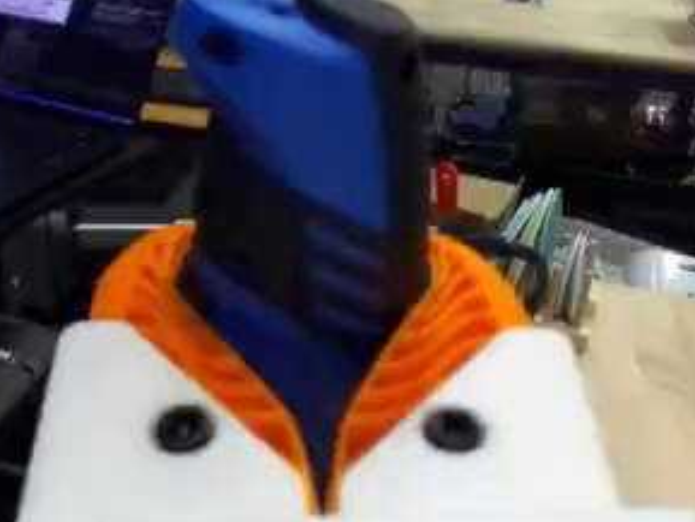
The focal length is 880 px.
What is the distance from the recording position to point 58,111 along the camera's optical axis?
1044 mm

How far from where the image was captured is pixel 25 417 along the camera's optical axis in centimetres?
35.1

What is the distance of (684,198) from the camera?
2.104 meters

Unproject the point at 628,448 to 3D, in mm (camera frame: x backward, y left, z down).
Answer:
(-689, -210, 139)

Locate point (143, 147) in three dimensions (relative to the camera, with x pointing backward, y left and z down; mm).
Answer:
(-1004, 238, -132)

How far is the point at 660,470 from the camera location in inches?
26.42

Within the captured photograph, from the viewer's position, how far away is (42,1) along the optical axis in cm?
106.8

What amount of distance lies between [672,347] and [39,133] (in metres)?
0.708

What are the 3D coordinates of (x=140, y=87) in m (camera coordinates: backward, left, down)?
(-1.006, 0.243, -0.203)

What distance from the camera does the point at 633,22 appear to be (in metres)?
2.447

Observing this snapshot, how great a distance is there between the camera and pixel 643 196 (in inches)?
84.91

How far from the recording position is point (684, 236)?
2.134 m

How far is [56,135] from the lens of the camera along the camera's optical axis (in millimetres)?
991
